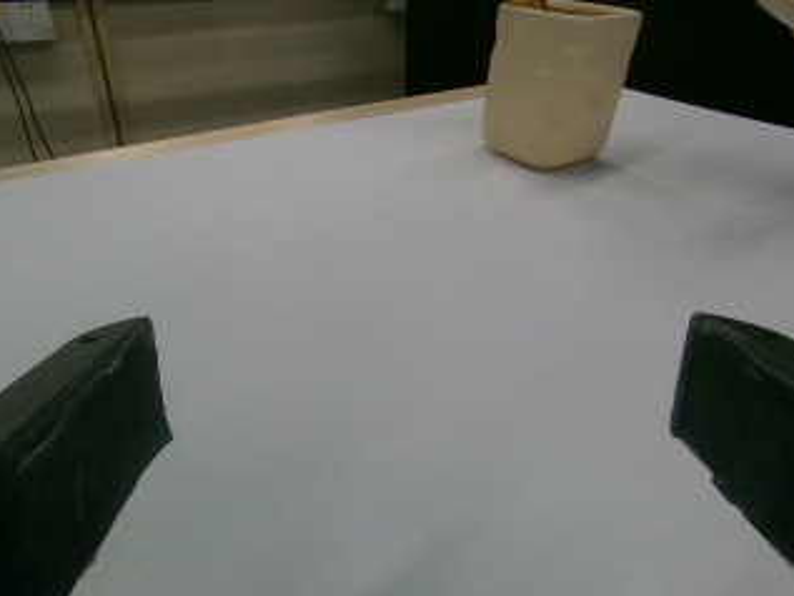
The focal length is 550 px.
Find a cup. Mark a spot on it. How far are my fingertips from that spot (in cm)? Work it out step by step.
Where the fingertips would meet: pixel (410, 337), depth ≈ 11.4 cm
Cup: pixel (559, 81), depth ≈ 37.8 cm
Forward = object depth - fingertip depth = 37.8 - 11.4 = 26.4 cm
Right of the fingertips ≈ 12.7 cm
Down from the fingertips ≈ -16.1 cm
Distance = sqrt(forward^2 + right^2 + down^2) = sqrt(26.4^2 + 12.7^2 + (-16.1)^2) = 33.4 cm
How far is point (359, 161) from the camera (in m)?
0.428
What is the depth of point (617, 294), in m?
0.283
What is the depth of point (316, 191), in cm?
37.7
